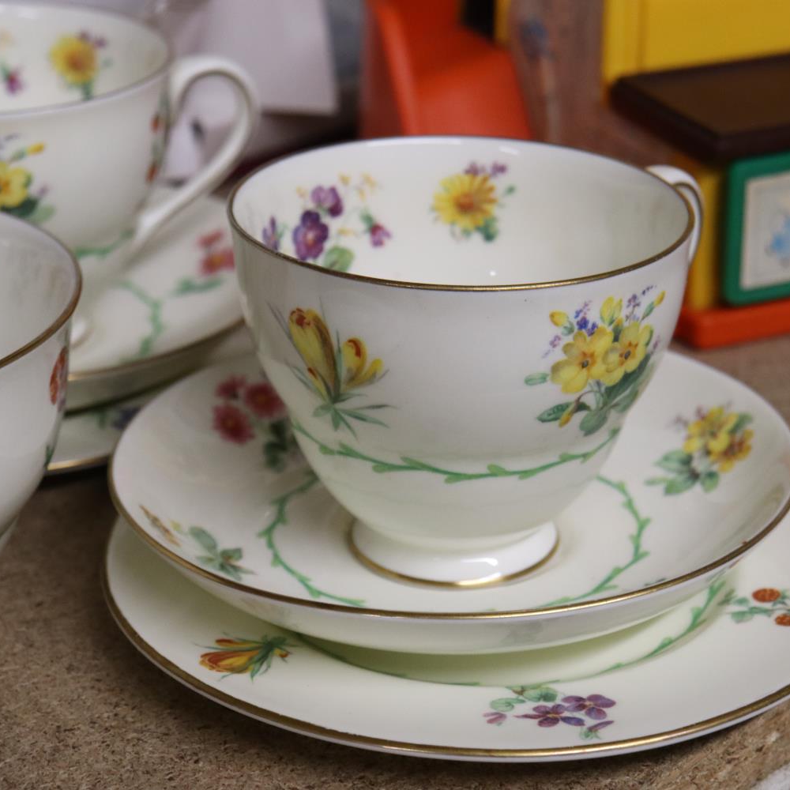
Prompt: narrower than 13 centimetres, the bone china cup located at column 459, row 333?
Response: yes

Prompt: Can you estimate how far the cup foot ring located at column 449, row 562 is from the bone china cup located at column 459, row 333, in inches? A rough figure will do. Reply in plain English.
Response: Between the bone china cup located at column 459, row 333 and the cup foot ring located at column 449, row 562, the distance is 3 inches.

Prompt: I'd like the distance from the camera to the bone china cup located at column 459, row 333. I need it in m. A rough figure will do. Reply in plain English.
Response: The bone china cup located at column 459, row 333 lies at roughly 0.37 metres from the camera.

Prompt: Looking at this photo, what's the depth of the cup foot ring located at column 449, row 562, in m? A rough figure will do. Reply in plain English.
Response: From the lens, the cup foot ring located at column 449, row 562 is about 0.41 metres away.

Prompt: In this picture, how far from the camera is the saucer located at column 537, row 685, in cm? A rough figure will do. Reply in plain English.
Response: The saucer located at column 537, row 685 has a depth from the camera of 38 centimetres.

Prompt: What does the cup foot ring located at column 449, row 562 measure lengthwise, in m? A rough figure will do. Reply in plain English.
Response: The real-world length of the cup foot ring located at column 449, row 562 comes to approximately 0.04 metres.

